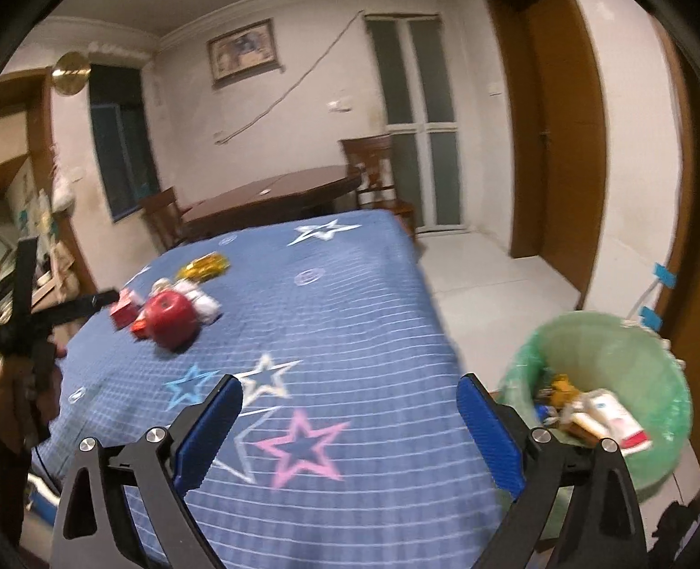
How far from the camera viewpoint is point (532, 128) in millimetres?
1433

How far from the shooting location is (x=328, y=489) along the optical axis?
14.2cm

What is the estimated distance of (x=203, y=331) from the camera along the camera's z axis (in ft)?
1.070

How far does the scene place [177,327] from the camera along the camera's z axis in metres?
0.296

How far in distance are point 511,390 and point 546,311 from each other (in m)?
1.493

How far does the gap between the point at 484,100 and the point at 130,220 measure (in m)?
2.874

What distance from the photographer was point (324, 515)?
12.6 centimetres

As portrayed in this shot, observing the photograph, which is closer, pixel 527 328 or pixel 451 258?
pixel 527 328

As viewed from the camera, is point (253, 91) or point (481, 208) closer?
point (253, 91)

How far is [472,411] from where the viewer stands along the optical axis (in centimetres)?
9.1

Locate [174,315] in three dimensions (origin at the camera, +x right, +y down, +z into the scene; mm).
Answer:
(-216, 36, 292)

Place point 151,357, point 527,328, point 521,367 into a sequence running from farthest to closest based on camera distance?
1. point 527,328
2. point 151,357
3. point 521,367

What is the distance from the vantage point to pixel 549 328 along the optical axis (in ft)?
0.836

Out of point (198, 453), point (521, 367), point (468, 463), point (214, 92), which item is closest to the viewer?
point (198, 453)

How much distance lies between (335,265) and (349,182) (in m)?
1.010

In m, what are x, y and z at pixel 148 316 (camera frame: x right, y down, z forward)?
(-0.248, 0.037, 0.276)

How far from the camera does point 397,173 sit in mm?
2302

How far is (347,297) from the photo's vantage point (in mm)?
342

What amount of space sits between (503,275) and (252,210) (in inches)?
63.85

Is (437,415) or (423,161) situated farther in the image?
(423,161)

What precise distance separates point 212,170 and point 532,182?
8.672ft

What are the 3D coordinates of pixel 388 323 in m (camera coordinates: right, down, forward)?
(0.040, 0.039, 0.283)

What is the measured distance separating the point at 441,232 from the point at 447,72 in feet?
5.070
